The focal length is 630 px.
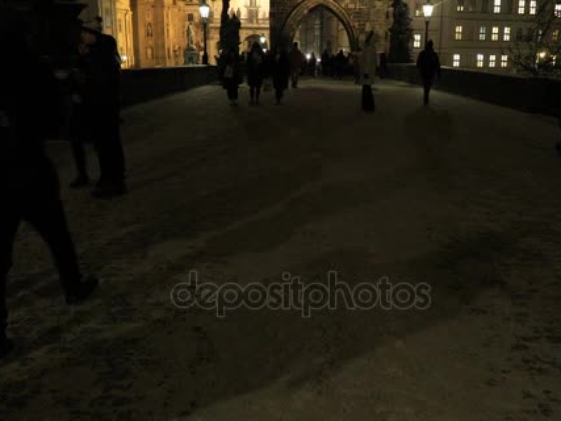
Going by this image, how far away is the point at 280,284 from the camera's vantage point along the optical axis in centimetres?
483

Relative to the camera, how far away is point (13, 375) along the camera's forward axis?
11.5ft

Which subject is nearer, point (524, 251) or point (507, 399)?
point (507, 399)

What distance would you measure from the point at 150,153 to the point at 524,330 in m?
7.88

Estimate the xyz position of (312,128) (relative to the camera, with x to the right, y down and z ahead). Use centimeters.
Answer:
(70, -183, 1391)

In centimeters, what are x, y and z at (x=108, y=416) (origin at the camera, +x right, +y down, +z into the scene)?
(-84, 100, 308)

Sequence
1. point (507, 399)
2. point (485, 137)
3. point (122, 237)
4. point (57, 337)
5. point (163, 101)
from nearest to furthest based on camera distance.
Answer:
1. point (507, 399)
2. point (57, 337)
3. point (122, 237)
4. point (485, 137)
5. point (163, 101)

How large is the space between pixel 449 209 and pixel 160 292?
3.68 metres

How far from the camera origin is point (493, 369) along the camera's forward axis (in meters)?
3.53

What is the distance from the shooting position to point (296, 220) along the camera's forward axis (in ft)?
21.5

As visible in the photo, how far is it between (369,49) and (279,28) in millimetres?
32955

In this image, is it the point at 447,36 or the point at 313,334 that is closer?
the point at 313,334

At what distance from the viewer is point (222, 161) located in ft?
32.5

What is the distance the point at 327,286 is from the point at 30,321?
211 cm

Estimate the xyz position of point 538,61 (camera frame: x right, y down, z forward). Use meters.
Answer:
(9.31, -5.39, 22.32)

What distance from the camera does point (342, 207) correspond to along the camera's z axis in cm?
708

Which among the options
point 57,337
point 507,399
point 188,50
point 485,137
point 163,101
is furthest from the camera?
point 188,50

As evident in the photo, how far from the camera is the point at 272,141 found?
11.9m

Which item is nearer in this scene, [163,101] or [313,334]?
[313,334]

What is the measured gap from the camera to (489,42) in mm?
62252

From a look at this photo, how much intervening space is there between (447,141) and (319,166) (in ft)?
12.3

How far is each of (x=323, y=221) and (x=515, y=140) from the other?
7.49 metres

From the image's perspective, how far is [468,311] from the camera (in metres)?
4.35
